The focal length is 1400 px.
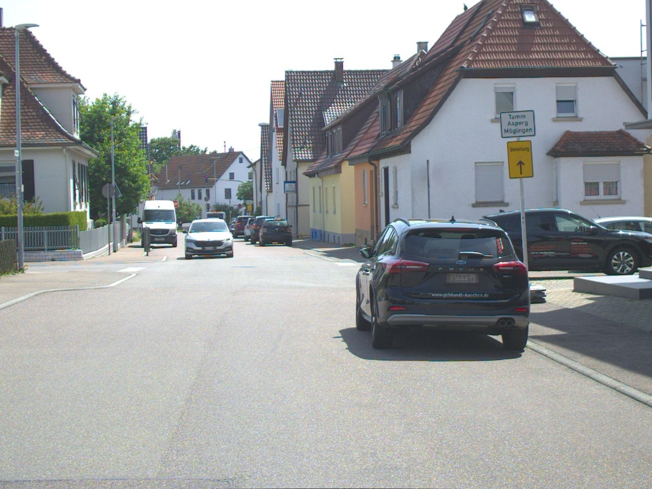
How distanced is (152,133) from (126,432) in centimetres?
6841

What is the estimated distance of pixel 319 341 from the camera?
17182mm

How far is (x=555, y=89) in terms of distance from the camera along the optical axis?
4704 cm

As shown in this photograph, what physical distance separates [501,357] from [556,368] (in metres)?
0.99

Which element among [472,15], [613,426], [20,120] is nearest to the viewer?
[613,426]

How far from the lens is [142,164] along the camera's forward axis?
7496 centimetres

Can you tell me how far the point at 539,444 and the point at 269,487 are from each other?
228cm

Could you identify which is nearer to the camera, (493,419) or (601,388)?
(493,419)

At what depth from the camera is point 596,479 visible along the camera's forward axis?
327 inches

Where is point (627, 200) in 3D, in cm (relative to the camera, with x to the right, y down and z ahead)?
(1006, -146, 4655)

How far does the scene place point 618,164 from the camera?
46.6 meters

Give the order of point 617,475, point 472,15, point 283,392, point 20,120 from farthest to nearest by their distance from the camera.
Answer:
point 472,15, point 20,120, point 283,392, point 617,475

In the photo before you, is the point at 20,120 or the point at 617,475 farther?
the point at 20,120

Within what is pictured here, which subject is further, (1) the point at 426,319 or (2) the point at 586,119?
(2) the point at 586,119

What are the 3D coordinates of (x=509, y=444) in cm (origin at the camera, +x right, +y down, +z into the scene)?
(125, 135, 951)

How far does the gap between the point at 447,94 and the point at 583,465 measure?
4136 cm

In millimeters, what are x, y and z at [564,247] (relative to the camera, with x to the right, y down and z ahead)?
(5587, 71, 32685)

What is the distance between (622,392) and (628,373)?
3.35ft

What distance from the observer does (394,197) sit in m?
53.7

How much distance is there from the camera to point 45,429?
1022cm

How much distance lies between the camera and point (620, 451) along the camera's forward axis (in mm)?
9252

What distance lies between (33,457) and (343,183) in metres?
62.6

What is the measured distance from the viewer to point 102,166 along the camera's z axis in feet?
212
